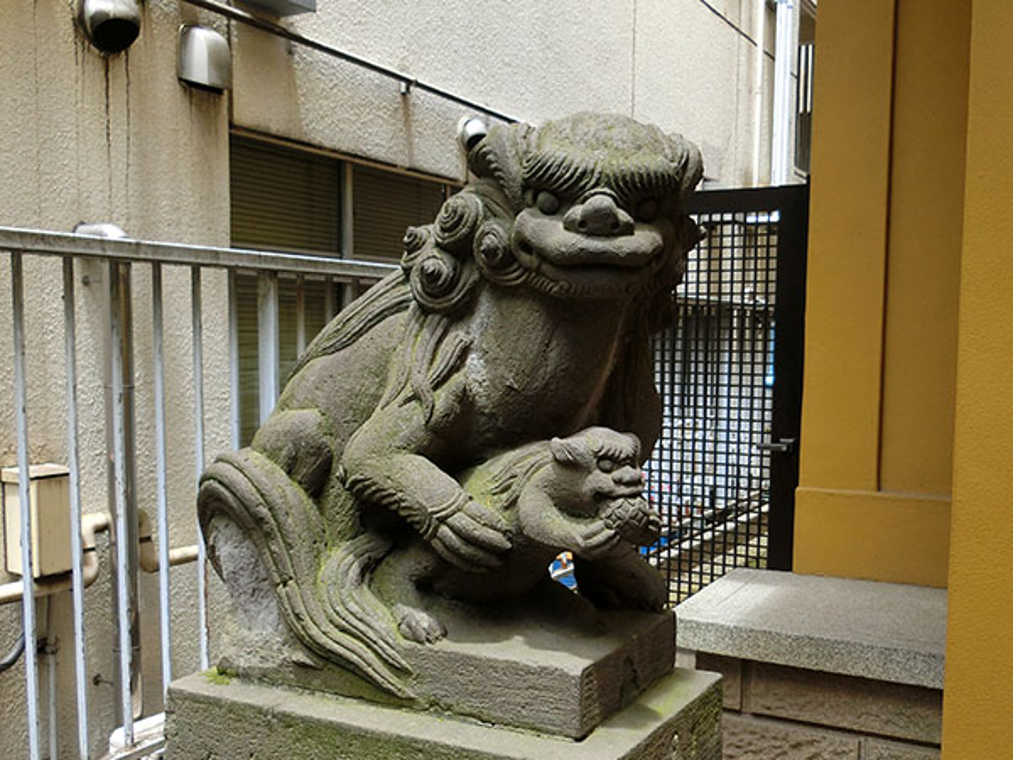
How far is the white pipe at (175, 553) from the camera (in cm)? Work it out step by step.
Edge pixels: (144, 510), (144, 572)
Actual size ~ 19.4 cm
Size in the image = 572 - 510 = 62 px
Focal length ~ 980 px
Distance from the camera = focal length * actual size / size in the image = 980 * 19.4 / 62 = 306.6 cm
